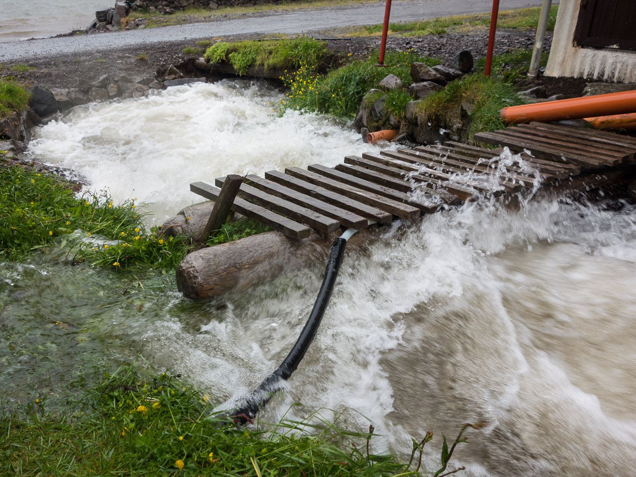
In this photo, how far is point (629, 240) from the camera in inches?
178

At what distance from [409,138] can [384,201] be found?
359 centimetres

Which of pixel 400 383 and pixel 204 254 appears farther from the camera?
pixel 204 254

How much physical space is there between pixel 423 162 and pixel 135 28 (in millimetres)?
15825

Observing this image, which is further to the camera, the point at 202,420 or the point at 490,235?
the point at 490,235

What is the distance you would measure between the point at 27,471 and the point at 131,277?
6.12 feet

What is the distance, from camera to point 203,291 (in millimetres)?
3236

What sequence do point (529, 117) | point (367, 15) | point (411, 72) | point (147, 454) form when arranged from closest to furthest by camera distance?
point (147, 454) < point (529, 117) < point (411, 72) < point (367, 15)

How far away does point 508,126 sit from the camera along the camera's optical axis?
611 cm

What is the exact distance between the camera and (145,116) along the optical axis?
8.63 metres

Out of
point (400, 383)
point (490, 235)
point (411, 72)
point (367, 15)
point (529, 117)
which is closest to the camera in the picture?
point (400, 383)

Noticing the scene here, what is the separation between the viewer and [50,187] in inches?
209

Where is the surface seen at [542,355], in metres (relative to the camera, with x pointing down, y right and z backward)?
(0.76, 1.45, -2.97)

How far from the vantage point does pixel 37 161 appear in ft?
21.9

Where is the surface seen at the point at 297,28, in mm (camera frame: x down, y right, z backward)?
(-6229, -614, -13633)

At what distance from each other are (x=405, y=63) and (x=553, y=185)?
189 inches

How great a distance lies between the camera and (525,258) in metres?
4.19

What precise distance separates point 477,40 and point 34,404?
1053 cm

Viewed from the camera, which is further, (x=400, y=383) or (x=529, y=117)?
(x=529, y=117)

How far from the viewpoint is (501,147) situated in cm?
514

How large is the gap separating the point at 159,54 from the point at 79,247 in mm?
8998

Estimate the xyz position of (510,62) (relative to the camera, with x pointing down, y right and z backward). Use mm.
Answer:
(-3113, 3402, -8094)

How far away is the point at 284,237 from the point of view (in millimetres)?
3525
